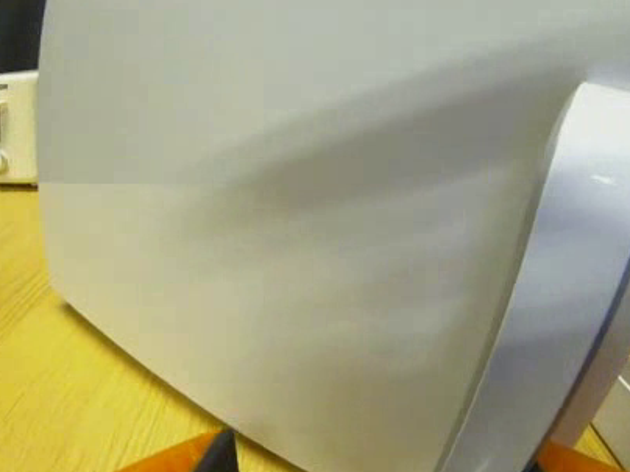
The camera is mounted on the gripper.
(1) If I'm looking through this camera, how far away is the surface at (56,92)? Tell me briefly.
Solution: Measured from the camera, the surface at (56,92) is 9.4 inches away.
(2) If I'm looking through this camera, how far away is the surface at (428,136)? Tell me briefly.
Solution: Measured from the camera, the surface at (428,136) is 4.7 inches away.
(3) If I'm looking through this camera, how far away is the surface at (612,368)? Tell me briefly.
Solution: Measured from the camera, the surface at (612,368) is 4.2 inches away.
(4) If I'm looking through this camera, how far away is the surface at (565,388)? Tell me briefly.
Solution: Measured from the camera, the surface at (565,388) is 3.6 inches away.
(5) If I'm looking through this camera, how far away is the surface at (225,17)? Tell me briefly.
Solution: Measured from the camera, the surface at (225,17) is 6.0 inches away.
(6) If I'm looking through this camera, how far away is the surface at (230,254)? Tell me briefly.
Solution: Measured from the camera, the surface at (230,254) is 6.9 inches away.
